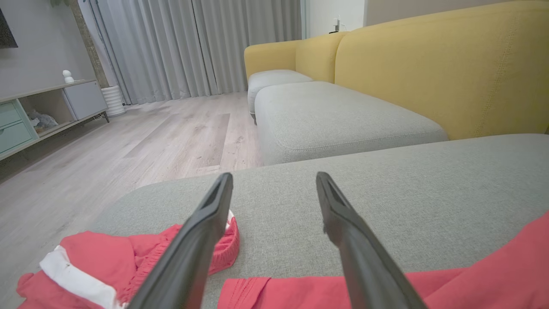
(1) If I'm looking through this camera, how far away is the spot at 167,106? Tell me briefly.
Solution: Roughly 2960 millimetres.
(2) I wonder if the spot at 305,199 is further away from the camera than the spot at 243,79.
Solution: no
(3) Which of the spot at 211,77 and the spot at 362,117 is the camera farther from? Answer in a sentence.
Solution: I think the spot at 211,77.
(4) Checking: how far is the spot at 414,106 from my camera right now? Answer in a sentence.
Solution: I'd estimate 810 millimetres.
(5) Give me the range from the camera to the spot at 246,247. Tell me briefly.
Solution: Around 247 millimetres.
